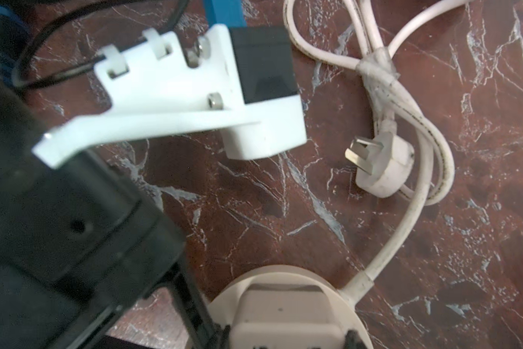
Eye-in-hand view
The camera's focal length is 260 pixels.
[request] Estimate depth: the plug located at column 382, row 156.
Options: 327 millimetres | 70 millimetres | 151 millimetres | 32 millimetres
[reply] 151 millimetres
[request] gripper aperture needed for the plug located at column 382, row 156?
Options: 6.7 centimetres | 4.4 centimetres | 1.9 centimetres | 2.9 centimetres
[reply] 4.4 centimetres
